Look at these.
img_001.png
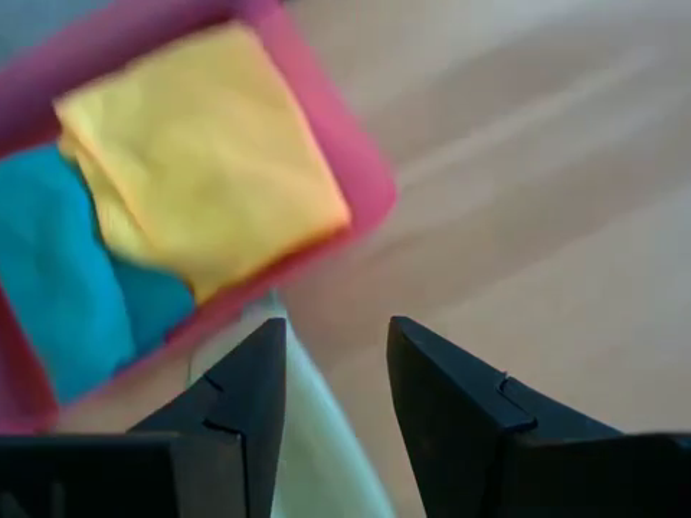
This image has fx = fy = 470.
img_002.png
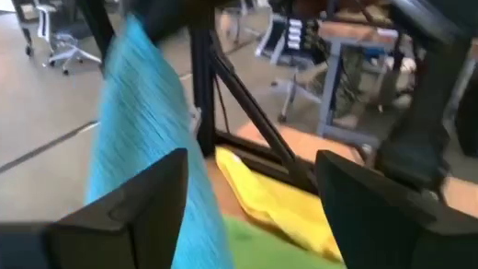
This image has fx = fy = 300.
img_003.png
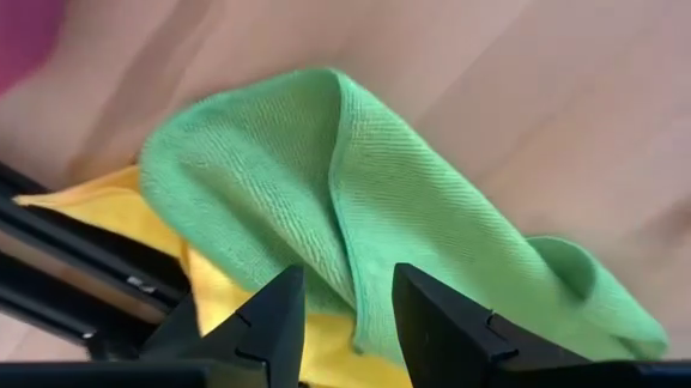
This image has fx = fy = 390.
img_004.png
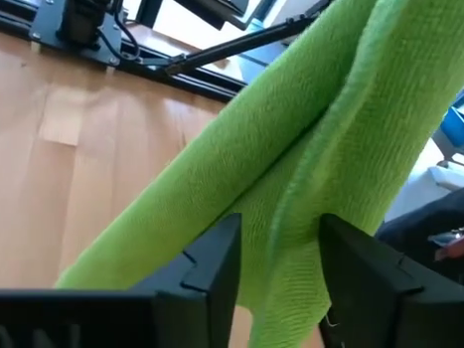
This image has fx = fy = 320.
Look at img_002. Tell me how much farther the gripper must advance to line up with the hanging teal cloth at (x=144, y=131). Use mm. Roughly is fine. 32 millimetres
